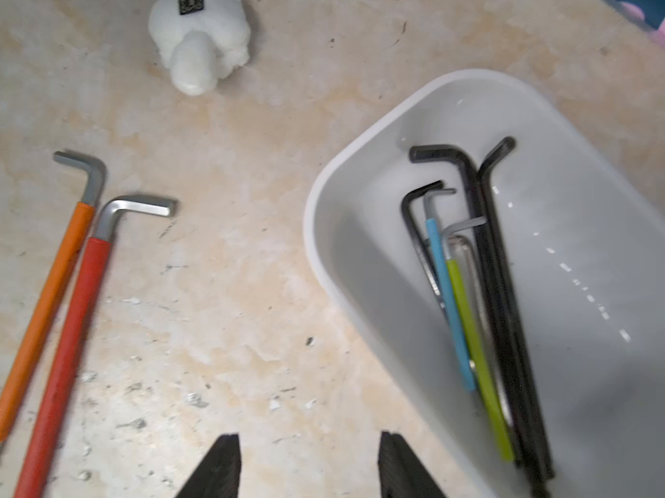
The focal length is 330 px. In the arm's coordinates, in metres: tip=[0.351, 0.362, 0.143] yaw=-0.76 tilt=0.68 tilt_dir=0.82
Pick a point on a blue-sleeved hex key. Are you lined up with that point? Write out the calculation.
Blue-sleeved hex key: at (450, 306)
Going straight down, the gripper lands at: (295, 395)
Error right in the picture ≈ 0.102 m
Error up in the picture ≈ 0.054 m
Picture right, in the arm's axes = (cos(yaw), sin(yaw)) = (cos(-0.76), sin(-0.76)) = (0.725, -0.689)
Picture up, in the arm's axes = (-sin(yaw), cos(yaw)) = (0.689, 0.725)
Move = error right * picture right + error up * picture up = 0.102 * (0.725, -0.689) + 0.054 * (0.689, 0.725) = (0.111, -0.031) m
New position = tip + move = (0.351, 0.362) + (0.111, -0.031) = (0.462, 0.331) m
Length of the move = sqrt(0.111^2 + (-0.031)^2) = 0.115 m
Lined up (within 0.02 m)? 0.115 >= 0.02, so no
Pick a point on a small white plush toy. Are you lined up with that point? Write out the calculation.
Small white plush toy: at (197, 36)
Going straight down, the gripper lands at: (295, 395)
Error right in the picture ≈ -0.063 m
Error up in the picture ≈ 0.208 m
Picture right, in the arm's axes = (cos(yaw), sin(yaw)) = (cos(-0.76), sin(-0.76)) = (0.725, -0.689)
Picture up, in the arm's axes = (-sin(yaw), cos(yaw)) = (0.689, 0.725)
Move = error right * picture right + error up * picture up = -0.063 * (0.725, -0.689) + 0.208 * (0.689, 0.725) = (0.098, 0.194) m
New position = tip + move = (0.351, 0.362) + (0.098, 0.194) = (0.449, 0.556) m
Length of the move = sqrt(0.098^2 + 0.194^2) = 0.217 m
Lined up (within 0.02 m)? 0.217 >= 0.02, so no
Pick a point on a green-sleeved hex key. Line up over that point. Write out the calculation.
Green-sleeved hex key: at (480, 366)
Going straight down, the gripper lands at: (295, 395)
Error right in the picture ≈ 0.118 m
Error up in the picture ≈ 0.018 m
Picture right, in the arm's axes = (cos(yaw), sin(yaw)) = (cos(-0.76), sin(-0.76)) = (0.725, -0.689)
Picture up, in the arm's axes = (-sin(yaw), cos(yaw)) = (0.689, 0.725)
Move = error right * picture right + error up * picture up = 0.118 * (0.725, -0.689) + 0.018 * (0.689, 0.725) = (0.098, -0.068) m
New position = tip + move = (0.351, 0.362) + (0.098, -0.068) = (0.449, 0.294) m
Length of the move = sqrt(0.098^2 + (-0.068)^2) = 0.119 m
Lined up before the move (within 0.02 m)? 0.119 >= 0.02, so no
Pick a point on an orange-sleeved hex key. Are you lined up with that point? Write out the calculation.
Orange-sleeved hex key: at (43, 316)
Going straight down, the gripper lands at: (295, 395)
Error right in the picture ≈ -0.171 m
Error up in the picture ≈ 0.047 m
Picture right, in the arm's axes = (cos(yaw), sin(yaw)) = (cos(-0.76), sin(-0.76)) = (0.725, -0.689)
Picture up, in the arm's axes = (-sin(yaw), cos(yaw)) = (0.689, 0.725)
Move = error right * picture right + error up * picture up = -0.171 * (0.725, -0.689) + 0.047 * (0.689, 0.725) = (-0.092, 0.152) m
New position = tip + move = (0.351, 0.362) + (-0.092, 0.152) = (0.259, 0.514) m
Length of the move = sqrt((-0.092)^2 + 0.152^2) = 0.178 m
Lined up (within 0.02 m)? 0.178 >= 0.02, so no
